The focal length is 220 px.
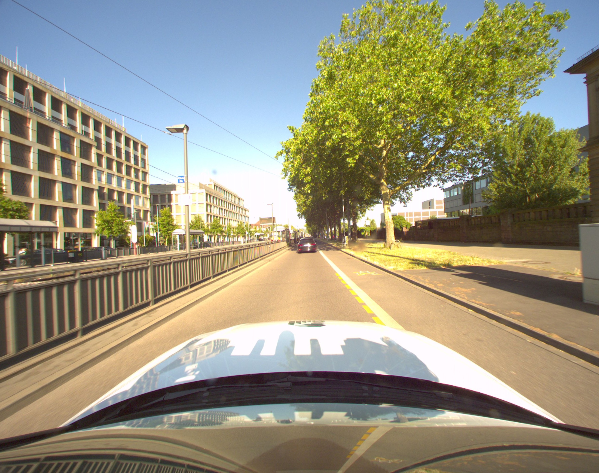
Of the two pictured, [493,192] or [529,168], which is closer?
[529,168]

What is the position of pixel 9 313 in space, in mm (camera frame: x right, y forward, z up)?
(-3220, 2455, -848)

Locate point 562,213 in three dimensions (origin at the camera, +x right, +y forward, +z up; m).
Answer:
(15.41, 13.35, 1.26)

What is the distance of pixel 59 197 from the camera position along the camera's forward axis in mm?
32773

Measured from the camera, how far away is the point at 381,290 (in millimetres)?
6203

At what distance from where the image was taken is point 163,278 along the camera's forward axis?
16.6 ft

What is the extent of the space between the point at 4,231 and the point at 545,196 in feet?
149

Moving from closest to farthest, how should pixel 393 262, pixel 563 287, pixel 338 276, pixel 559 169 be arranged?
pixel 563 287 → pixel 338 276 → pixel 393 262 → pixel 559 169

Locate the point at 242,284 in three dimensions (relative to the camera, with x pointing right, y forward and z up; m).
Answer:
(-2.03, 7.43, -1.62)

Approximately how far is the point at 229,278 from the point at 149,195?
294ft

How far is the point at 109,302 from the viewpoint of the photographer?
3.69 m

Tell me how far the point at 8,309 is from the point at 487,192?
133 ft

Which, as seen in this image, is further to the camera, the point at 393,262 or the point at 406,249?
the point at 406,249

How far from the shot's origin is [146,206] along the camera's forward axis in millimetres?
65646

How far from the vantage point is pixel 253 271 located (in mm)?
10336

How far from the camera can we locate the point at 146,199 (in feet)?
215

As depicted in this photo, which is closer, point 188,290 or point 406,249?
point 188,290

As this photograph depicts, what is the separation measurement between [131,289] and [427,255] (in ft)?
42.6

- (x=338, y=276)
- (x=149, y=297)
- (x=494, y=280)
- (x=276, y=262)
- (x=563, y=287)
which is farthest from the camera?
(x=276, y=262)

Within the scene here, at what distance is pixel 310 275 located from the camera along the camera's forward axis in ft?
29.5

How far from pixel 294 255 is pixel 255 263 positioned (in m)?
6.45

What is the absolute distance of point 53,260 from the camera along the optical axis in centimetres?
1468

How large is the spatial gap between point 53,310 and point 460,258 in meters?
12.9
